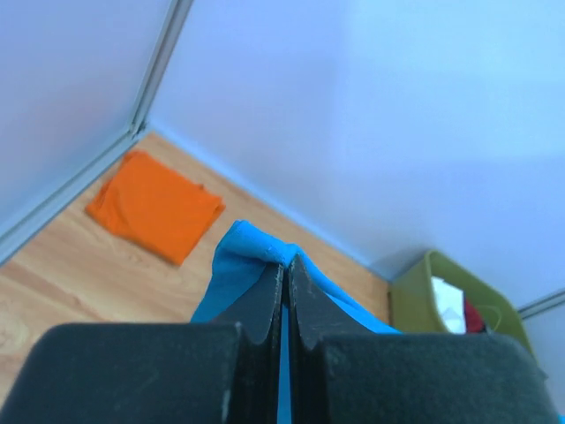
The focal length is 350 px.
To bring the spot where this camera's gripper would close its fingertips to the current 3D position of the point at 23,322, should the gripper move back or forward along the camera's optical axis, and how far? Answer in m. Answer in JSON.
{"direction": "forward", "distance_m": 0.324}

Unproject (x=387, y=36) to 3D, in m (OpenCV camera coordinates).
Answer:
(0.188, -0.335, 0.645)

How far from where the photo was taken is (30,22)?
36.1cm

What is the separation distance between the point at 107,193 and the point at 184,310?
0.258 m

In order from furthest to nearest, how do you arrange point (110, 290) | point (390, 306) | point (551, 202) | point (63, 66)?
point (390, 306)
point (551, 202)
point (110, 290)
point (63, 66)

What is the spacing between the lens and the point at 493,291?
996 millimetres

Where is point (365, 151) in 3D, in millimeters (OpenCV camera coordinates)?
(180, -147, 802)

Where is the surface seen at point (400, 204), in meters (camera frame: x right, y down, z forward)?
(0.285, -0.025, 0.877)

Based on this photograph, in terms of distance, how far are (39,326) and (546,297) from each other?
47.33 inches

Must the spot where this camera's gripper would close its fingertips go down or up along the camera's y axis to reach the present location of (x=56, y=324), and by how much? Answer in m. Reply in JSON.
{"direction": "down", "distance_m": 0.144}

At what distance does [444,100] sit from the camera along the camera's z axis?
698 millimetres

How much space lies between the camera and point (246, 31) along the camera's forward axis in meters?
0.685

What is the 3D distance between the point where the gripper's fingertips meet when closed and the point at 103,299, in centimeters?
51.3

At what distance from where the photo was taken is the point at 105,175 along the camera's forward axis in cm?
69.2

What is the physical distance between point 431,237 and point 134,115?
0.820 metres

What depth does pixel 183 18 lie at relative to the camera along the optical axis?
684mm

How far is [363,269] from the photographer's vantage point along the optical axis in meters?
0.985

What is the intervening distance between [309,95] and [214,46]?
22.2 cm

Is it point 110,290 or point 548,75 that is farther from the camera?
point 548,75

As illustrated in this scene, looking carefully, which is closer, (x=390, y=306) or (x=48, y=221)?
(x=48, y=221)

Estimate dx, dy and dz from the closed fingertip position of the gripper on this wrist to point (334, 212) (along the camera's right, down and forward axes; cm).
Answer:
(12.4, -2.6, 78.4)

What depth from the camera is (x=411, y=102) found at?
0.712 metres

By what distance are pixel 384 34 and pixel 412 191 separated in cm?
36.8

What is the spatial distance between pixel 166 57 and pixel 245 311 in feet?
2.586

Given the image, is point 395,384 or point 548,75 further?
point 548,75

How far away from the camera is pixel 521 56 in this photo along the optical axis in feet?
2.055

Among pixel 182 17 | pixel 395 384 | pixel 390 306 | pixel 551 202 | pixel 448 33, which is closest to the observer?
pixel 395 384
